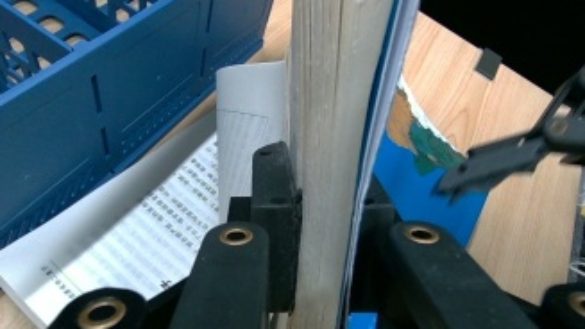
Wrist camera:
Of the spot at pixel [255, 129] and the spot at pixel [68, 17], the spot at pixel [255, 129] is higher.
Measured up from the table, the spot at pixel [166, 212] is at 1.8 centimeters.
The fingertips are 13.0 centimeters off the table.
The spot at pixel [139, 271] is 1.9 centimeters above the table.
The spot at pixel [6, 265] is 2.3 centimeters above the table.
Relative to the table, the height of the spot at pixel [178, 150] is 1.7 centimeters.
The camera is 21.6 centimeters above the table.
